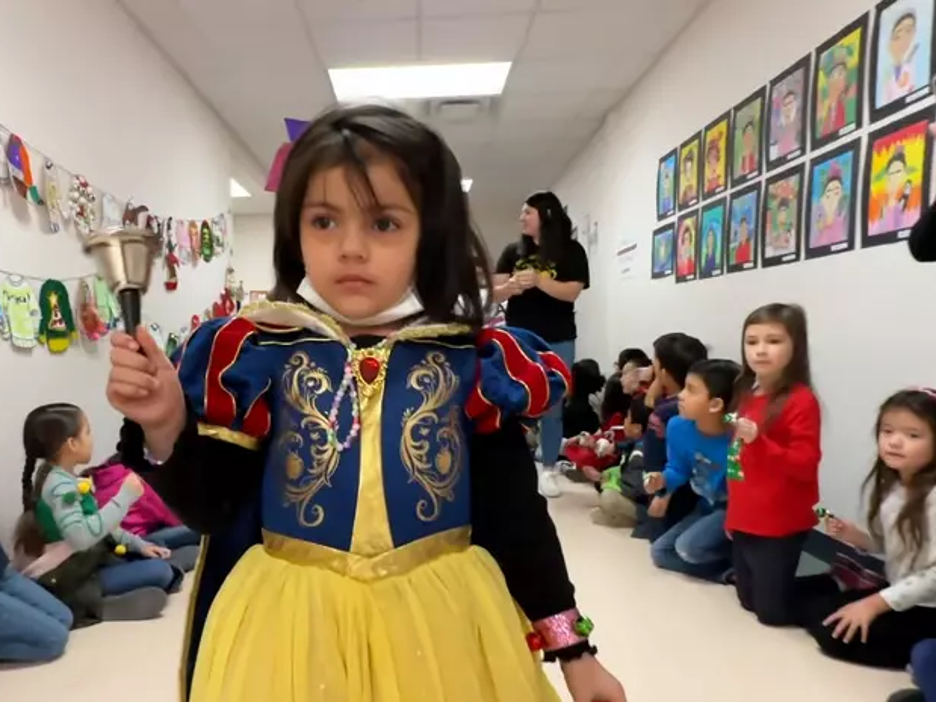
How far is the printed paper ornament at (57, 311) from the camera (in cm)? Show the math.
Edges: (57, 280), (58, 353)
True size ≈ 24.8 cm
Apparent size = sqrt((58 - 57)^2 + (353 - 280)^2) = 73 px
Focal length ≈ 890 px
Depth = focal length * true size / apparent size = 890 * 24.8 / 73 = 302.4 cm
